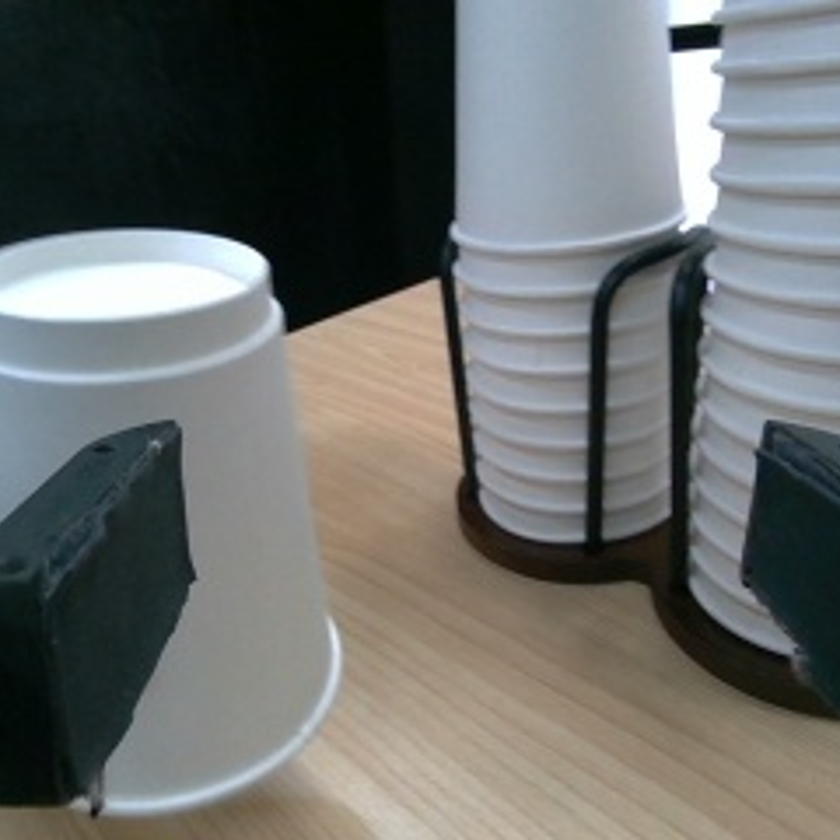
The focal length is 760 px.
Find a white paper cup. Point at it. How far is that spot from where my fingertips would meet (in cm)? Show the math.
Where the fingertips would meet: at (460, 463), depth ≈ 11.2 cm
White paper cup: at (565, 127), depth ≈ 24.3 cm
Ahead = object depth - fingertip depth = 24.3 - 11.2 = 13.1 cm
Right of the fingertips ≈ 4.4 cm
Down from the fingertips ≈ -10.0 cm
Straight-line distance = √(ahead² + right² + down²) = √(13.1² + 4.4² + (-10.0)²) = 17.1 cm
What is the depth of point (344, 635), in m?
0.293
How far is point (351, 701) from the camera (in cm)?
26.3
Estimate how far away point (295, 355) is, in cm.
56.8
